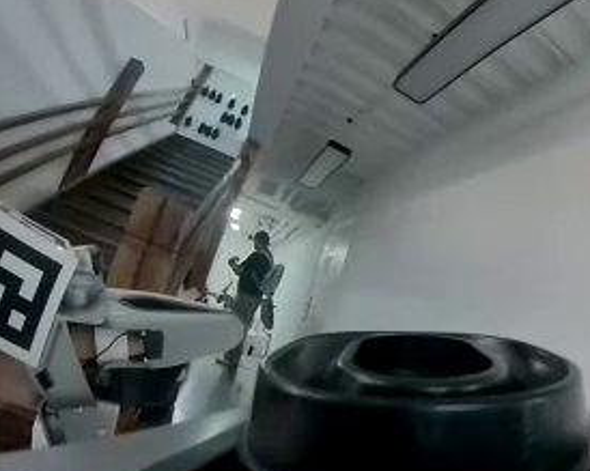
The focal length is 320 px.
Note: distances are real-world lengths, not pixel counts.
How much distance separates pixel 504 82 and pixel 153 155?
4.204 metres

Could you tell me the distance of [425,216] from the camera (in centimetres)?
215.7

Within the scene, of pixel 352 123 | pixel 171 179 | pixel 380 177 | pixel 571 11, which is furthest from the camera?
pixel 171 179

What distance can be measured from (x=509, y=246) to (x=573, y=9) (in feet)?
3.849

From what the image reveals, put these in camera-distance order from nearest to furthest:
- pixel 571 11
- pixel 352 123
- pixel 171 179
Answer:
pixel 571 11 < pixel 352 123 < pixel 171 179

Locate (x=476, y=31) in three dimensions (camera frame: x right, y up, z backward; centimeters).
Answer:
(64.1, 82.9, -102.3)

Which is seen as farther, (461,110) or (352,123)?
(352,123)

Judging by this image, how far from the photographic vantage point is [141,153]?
14.217ft

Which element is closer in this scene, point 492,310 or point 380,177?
point 492,310

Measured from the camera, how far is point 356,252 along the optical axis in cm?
333.4

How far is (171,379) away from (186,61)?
5466 millimetres

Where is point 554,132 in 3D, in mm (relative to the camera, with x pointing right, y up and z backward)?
(1173, 528, -1167)

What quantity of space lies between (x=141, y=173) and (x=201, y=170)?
0.953 metres

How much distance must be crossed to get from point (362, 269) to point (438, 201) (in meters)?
1.112

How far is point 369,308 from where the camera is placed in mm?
2494

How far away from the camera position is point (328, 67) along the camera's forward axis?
7.299 ft

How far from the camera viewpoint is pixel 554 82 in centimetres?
127.1

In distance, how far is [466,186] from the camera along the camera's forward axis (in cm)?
177.6

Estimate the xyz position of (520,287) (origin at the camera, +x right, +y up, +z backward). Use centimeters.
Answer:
(89.2, -21.1, -108.6)

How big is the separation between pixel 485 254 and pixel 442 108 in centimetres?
122.4

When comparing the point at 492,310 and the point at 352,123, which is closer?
the point at 492,310

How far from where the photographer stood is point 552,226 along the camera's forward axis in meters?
1.018

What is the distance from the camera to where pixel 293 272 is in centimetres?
516.4
